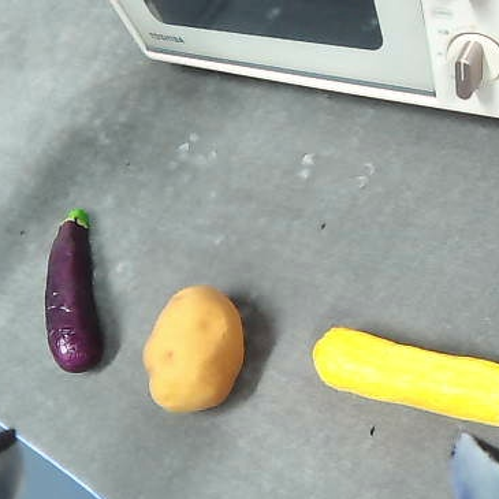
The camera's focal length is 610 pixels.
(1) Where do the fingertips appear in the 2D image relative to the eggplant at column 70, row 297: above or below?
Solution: Below
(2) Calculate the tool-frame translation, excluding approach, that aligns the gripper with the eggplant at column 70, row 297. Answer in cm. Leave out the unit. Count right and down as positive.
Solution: (-13, 8)
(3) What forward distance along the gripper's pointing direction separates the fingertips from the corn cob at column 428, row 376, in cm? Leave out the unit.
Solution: 20
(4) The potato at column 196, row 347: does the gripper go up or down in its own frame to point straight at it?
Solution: down
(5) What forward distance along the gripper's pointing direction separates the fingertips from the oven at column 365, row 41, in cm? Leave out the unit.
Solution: 35
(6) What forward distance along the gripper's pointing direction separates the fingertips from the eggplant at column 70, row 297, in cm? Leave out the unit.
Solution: 34
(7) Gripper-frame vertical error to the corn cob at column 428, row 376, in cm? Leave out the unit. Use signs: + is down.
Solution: 8
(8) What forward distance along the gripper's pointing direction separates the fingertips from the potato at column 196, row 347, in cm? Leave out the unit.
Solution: 25
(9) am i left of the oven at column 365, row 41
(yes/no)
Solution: Yes
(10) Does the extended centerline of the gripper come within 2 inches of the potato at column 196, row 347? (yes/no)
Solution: No
